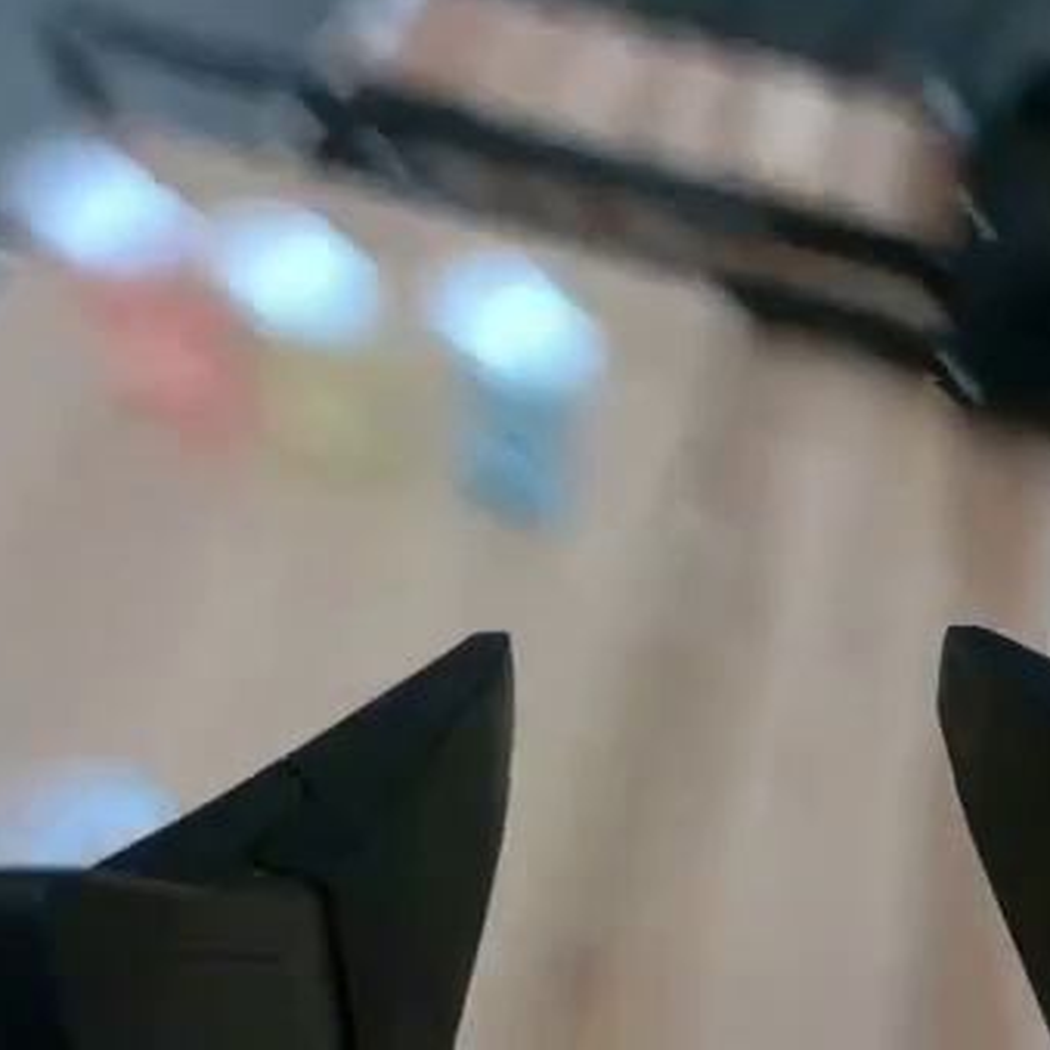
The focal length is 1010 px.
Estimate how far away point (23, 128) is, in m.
1.442
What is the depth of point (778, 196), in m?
0.514
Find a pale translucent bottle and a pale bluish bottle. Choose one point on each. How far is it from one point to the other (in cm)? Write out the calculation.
Pale translucent bottle: pixel (298, 277), depth ~ 19.8 cm
Pale bluish bottle: pixel (525, 339), depth ~ 19.8 cm
Offset across the image ~ 4.6 cm
Depth offset = 19.8 - 19.8 = 0.0 cm
Distance = sqrt(offset across the image**2 + depth offset**2) = sqrt(4.6**2 + 0.0**2) = 4.6 cm
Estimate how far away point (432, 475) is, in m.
0.249
